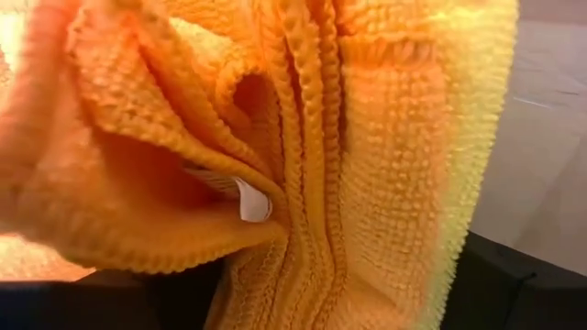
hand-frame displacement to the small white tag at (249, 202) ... 0.021 metres to the left / 0.022 metres up / 0.031 metres back
